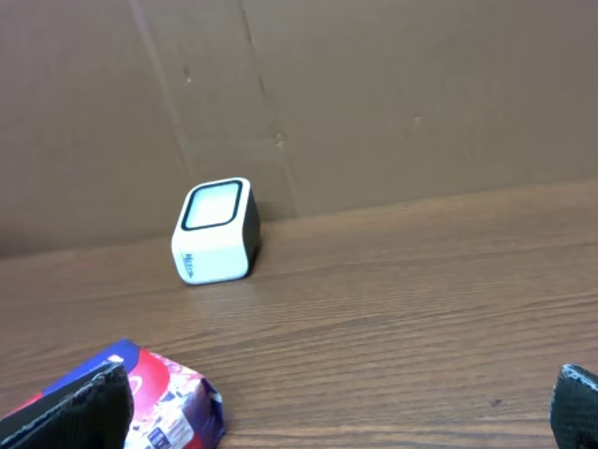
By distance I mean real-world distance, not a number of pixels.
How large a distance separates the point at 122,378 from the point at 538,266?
412mm

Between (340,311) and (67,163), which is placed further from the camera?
(67,163)

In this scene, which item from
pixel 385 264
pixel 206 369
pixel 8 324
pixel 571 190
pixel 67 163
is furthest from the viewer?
pixel 67 163

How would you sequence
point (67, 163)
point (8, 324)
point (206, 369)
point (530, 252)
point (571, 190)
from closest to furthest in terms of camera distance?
1. point (206, 369)
2. point (530, 252)
3. point (571, 190)
4. point (8, 324)
5. point (67, 163)

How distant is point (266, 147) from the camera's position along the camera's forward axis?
0.628 metres

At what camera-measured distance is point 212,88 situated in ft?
1.989

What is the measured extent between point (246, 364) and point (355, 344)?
0.321ft

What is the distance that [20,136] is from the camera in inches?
27.71

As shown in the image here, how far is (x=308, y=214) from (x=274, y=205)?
0.053 m

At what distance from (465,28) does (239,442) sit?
50.1cm

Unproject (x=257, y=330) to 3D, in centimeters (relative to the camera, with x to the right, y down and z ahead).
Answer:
(-3.9, 10.3, 43.1)

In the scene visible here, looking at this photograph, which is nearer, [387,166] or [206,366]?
[206,366]

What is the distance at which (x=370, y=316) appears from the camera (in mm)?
404

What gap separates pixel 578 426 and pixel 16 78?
782mm

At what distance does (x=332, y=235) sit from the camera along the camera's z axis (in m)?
0.578

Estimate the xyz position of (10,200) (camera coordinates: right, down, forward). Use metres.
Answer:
(-0.476, -0.039, 0.765)

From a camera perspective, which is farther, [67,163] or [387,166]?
[67,163]

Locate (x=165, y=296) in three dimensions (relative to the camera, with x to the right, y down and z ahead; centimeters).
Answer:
(-15.9, 8.7, 54.1)

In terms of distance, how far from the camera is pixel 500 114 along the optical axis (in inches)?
21.31

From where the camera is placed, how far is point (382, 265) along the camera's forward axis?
0.481 metres

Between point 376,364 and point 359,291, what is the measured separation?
0.109m

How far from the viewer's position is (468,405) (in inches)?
11.35

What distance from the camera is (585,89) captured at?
0.507 m
